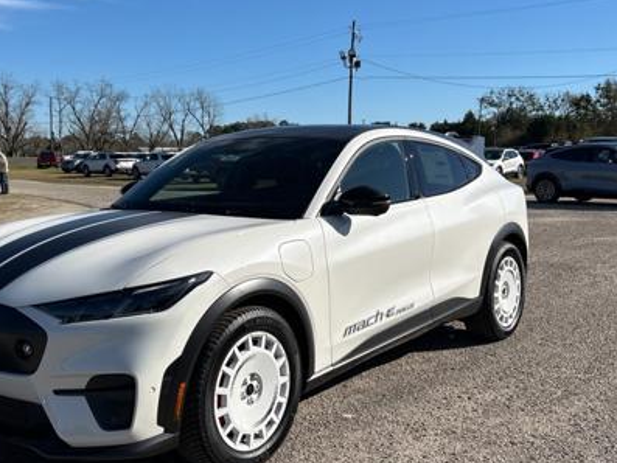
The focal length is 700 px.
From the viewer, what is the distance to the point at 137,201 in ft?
14.1

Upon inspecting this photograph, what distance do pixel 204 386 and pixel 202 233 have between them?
2.38 ft

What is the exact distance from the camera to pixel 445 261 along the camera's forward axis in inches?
186

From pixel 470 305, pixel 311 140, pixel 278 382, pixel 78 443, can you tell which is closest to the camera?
pixel 78 443

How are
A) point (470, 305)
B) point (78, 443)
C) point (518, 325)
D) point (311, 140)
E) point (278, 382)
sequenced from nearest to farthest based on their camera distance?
point (78, 443) < point (278, 382) < point (311, 140) < point (470, 305) < point (518, 325)

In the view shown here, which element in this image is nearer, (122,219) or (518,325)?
(122,219)

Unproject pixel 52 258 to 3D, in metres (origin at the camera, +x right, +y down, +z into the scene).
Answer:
(-1.15, 0.12, 3.06)

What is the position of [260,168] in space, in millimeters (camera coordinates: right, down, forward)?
(-293, -380, 4191)

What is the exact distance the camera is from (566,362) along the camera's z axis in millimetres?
5090

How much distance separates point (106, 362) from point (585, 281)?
21.4 feet

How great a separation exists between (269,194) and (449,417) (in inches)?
63.1

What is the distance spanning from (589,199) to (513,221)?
15788 mm

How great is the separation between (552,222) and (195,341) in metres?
12.5

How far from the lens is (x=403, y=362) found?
16.4ft

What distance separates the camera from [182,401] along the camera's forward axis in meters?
2.94

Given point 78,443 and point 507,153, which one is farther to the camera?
point 507,153

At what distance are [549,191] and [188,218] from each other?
17.0m

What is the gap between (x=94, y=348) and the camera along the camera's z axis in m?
2.76

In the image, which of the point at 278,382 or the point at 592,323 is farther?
the point at 592,323

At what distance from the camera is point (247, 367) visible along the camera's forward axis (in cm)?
323

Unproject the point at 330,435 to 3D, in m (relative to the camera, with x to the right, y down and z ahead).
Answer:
(0.11, 1.07, 3.73)

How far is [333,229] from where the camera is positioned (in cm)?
375

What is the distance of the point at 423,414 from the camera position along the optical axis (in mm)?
4065
